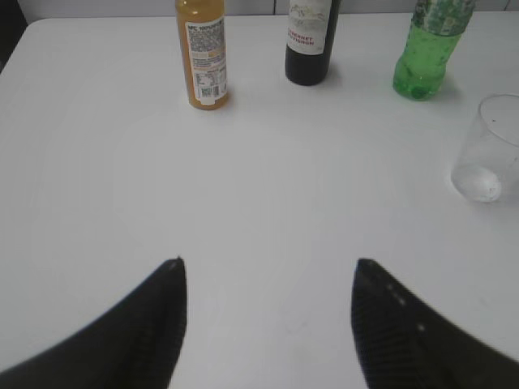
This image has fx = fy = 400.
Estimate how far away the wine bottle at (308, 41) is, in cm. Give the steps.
Actual size ≈ 5.6 cm
Edge pixels: (288, 40), (332, 43)
Size in the image = √((332 − 288)² + (43 − 40)²) = 44 px
Depth = focal length × actual size ÷ size in the image = 400 × 5.6 ÷ 44 = 50.9 cm
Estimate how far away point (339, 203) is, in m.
0.420
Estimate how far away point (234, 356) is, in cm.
32.1
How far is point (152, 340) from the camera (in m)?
0.089
